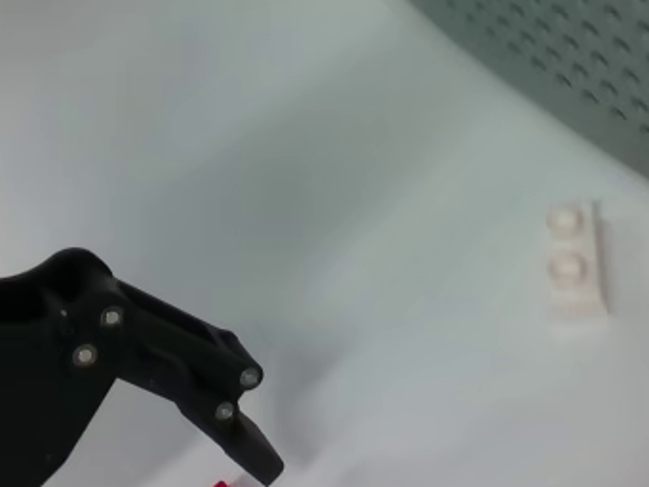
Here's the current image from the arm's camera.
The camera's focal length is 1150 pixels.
Could you check which is nearer to the camera, the surface at (493, 69) or the surface at (151, 331)?

The surface at (151, 331)

Let me know the depth of the surface at (313, 482). Roughly is fine. Say it as you would aloud.

Three hundred fourteen millimetres

Looking at this photo, what's the depth of the surface at (229, 284)? Roughly is fine. Say it as you would aloud.

Three hundred sixty-eight millimetres

How far back from the lens is the surface at (634, 451)? Roughly is fine. Say it as you would aloud.

Two hundred eighty-one millimetres

How far away does the surface at (549, 61) sit from the point where this was shot? Roughly is fine. Say it as you would aloud.

Three hundred three millimetres

So how far away from us is the surface at (497, 375) in this picture? Roughly is fine. Say it as you would aloud.

Three hundred eight millimetres

Any idea how far the surface at (229, 284) is from the surface at (634, 451)? Roughly is fine. Say it as you would aloud.

One hundred forty-one millimetres

Find the distance between the surface at (151, 331) and the surface at (493, 69). Roughly is fine. Say it as you would aloud.

One hundred fifty-seven millimetres

